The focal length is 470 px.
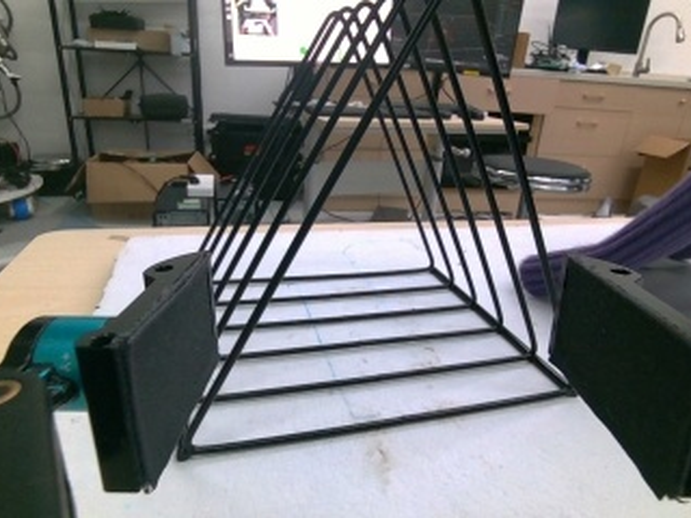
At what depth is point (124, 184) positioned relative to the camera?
2.25 metres

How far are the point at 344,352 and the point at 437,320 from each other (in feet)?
0.24

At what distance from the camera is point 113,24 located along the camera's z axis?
256.9cm

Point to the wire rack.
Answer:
(368, 268)

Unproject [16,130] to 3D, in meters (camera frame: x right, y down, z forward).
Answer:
(-1.946, -0.759, 2.701)

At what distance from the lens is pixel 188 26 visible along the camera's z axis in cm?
255.9

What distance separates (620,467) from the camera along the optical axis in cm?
19.4

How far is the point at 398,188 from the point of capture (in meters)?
2.07

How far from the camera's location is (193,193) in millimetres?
1544

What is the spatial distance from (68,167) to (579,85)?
2.96 metres

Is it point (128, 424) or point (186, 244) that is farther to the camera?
point (186, 244)

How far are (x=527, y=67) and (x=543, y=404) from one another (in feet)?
9.61

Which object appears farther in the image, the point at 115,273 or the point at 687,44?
the point at 687,44

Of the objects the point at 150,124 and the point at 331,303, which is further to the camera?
the point at 150,124

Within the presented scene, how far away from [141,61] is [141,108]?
18.46 inches

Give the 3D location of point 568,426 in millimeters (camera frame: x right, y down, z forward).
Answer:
(102, 77, 215)

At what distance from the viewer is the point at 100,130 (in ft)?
9.33

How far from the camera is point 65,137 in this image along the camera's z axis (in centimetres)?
277.5
